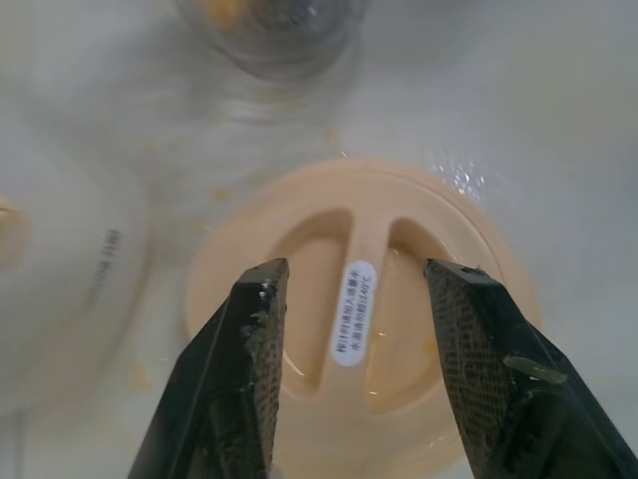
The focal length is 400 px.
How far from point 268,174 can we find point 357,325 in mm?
81

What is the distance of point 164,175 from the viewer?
0.599 feet

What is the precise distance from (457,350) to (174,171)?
151 mm

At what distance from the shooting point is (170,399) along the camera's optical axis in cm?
6.0

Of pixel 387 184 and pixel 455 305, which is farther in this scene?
pixel 387 184

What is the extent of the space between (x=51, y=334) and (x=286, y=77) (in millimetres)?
153

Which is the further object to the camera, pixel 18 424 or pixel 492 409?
pixel 18 424

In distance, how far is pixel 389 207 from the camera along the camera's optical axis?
15.1 cm

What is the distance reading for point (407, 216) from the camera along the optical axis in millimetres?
149

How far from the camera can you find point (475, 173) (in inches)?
6.40

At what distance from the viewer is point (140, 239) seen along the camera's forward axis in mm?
170

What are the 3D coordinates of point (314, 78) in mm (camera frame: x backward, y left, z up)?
(-192, 2, 80)

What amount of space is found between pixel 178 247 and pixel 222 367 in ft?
0.377

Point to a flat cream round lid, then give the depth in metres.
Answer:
(364, 319), 0.136 metres

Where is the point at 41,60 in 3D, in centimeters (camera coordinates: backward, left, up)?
(-21.1, 15.0, 9.9)

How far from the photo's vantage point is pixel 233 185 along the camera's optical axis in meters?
0.178

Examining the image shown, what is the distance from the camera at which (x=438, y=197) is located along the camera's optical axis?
155 mm

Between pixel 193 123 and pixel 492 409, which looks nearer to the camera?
pixel 492 409
